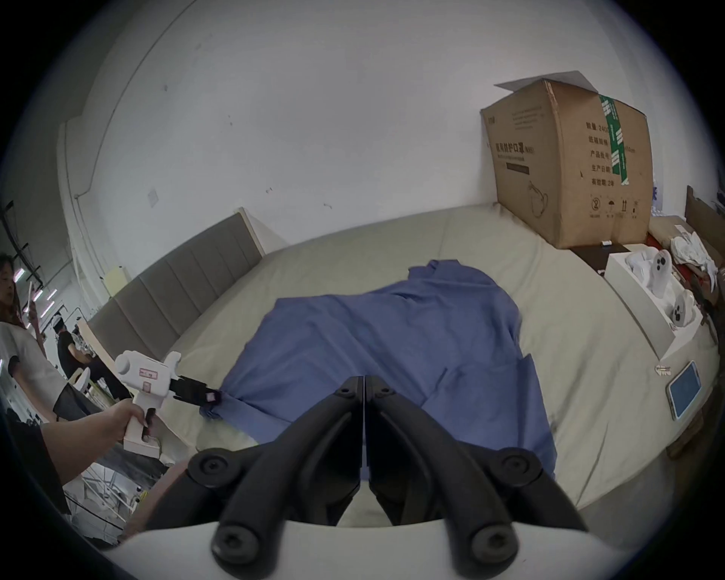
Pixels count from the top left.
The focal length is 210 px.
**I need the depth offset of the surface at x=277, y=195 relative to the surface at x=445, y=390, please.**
878 mm.

